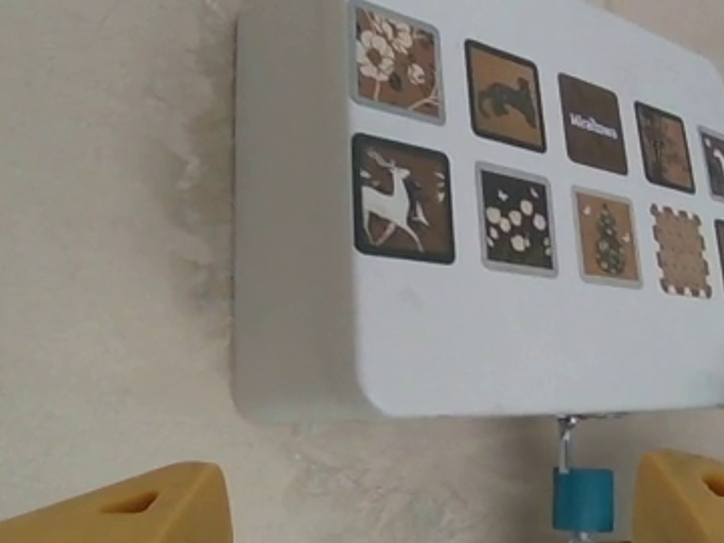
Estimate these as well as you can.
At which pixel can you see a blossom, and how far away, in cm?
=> (385, 63), 26 cm
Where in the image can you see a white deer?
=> (403, 198)
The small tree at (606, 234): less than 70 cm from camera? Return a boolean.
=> True
